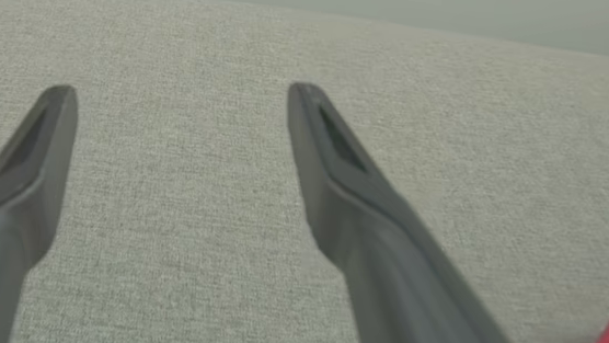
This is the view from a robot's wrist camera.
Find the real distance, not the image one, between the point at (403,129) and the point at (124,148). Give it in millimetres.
168
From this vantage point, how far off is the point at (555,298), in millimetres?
289
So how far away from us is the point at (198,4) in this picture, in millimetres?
416
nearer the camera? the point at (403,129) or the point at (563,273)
point at (563,273)
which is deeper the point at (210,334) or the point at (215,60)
point at (215,60)
